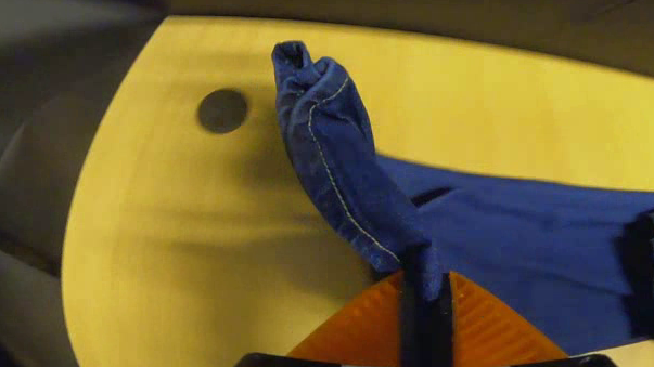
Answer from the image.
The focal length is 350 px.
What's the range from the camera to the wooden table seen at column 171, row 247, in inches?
About 10.9in from the camera.
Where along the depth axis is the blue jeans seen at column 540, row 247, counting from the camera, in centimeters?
Approximately 24.8cm.
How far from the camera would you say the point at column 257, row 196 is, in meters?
Around 0.291m.
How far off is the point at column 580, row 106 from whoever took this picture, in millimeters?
The depth is 316mm.
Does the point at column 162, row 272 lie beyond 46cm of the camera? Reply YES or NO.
NO
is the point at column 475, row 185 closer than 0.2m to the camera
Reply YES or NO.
NO
